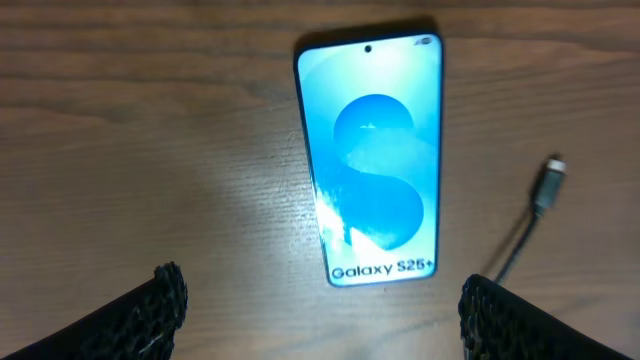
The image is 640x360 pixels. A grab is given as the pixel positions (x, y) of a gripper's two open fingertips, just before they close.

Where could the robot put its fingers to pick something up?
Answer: [[301, 187], [448, 168]]

